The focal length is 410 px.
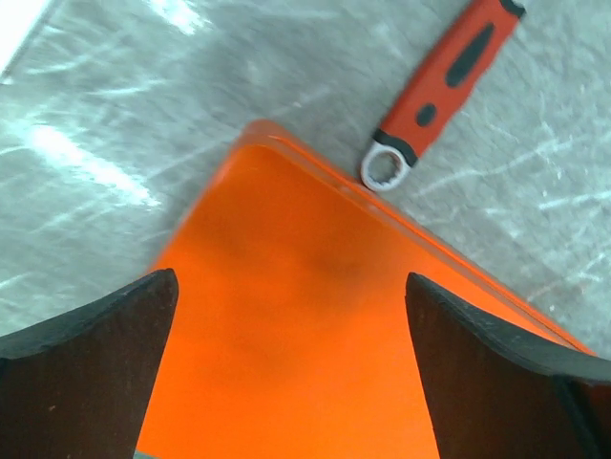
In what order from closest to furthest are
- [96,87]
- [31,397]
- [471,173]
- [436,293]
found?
[31,397]
[436,293]
[96,87]
[471,173]

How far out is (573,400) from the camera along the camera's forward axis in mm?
56

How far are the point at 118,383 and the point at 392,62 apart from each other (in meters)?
0.222

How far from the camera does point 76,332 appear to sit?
0.287 ft

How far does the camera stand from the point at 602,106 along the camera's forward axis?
28.4cm

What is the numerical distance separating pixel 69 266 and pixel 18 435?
214 millimetres

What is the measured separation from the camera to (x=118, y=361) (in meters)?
0.105

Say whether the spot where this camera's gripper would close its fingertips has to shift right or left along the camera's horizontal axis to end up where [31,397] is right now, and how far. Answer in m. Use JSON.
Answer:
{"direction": "left", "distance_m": 0.043}

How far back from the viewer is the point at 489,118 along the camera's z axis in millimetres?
271

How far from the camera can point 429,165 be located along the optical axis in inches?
10.89

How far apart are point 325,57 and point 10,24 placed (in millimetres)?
164

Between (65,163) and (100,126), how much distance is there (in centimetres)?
3.1

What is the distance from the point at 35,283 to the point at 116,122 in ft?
0.386

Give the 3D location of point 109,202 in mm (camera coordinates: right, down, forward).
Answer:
(-118, -16, 247)

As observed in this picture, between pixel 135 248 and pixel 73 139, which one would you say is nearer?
pixel 73 139

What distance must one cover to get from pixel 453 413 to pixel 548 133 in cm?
25.2

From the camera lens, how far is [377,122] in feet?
0.848

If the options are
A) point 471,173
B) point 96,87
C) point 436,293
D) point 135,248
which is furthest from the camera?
point 471,173

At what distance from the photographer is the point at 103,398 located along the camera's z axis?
9.8 cm

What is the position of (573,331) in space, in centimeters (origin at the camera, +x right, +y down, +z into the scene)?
(24.3, 9.2, 36.8)

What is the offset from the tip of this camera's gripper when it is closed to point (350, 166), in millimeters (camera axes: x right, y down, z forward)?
(35, -59, 116)

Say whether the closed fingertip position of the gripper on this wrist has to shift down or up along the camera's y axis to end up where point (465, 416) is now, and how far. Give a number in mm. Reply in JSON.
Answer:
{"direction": "down", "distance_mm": 24}

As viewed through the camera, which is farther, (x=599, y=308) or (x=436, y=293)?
(x=599, y=308)

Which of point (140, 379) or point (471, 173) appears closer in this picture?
point (140, 379)

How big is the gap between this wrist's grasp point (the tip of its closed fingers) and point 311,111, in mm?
134

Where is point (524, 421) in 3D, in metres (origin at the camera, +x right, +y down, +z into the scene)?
(0.037, 0.032, 0.069)

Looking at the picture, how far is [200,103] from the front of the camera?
23.5 centimetres
